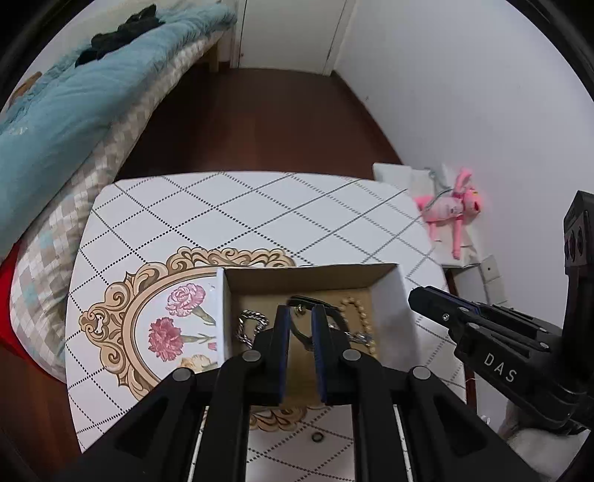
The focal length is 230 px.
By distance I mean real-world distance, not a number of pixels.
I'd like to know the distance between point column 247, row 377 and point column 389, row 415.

4.5 cm.

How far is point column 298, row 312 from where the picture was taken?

24.2 cm.

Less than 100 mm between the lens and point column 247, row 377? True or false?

True.

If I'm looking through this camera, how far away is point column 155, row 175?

79.9 cm.

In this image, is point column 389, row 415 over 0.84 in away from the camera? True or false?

True.

